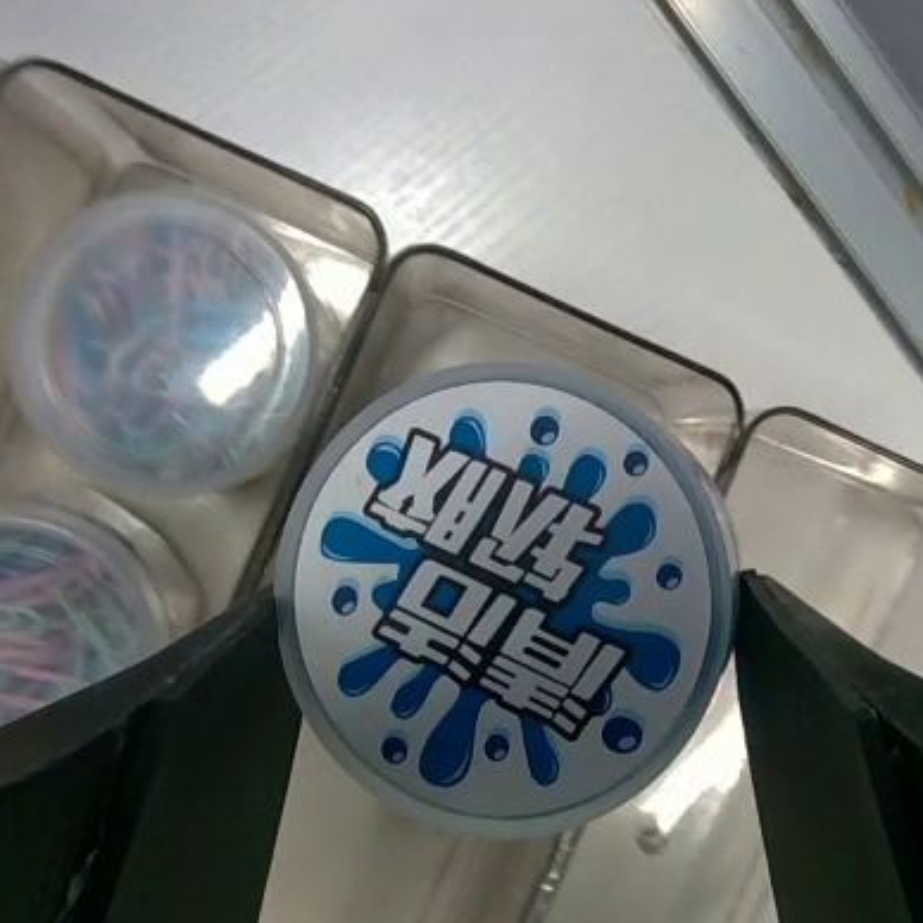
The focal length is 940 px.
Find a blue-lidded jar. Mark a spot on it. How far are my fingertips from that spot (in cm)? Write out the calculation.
Where the fingertips would meet: at (521, 602), depth ≈ 14.9 cm
Blue-lidded jar: at (505, 581), depth ≈ 12.7 cm
Ahead = object depth - fingertip depth = 12.7 - 14.9 = -2.2 cm
Right of the fingertips ≈ -0.1 cm
Down from the fingertips ≈ -0.6 cm
Total distance = sqrt(ahead^2 + right^2 + down^2) = sqrt((-2.2)^2 + (-0.1)^2 + (-0.6)^2) = 2.3 cm
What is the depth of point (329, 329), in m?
0.184
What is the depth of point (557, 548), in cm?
12.6
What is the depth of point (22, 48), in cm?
22.5
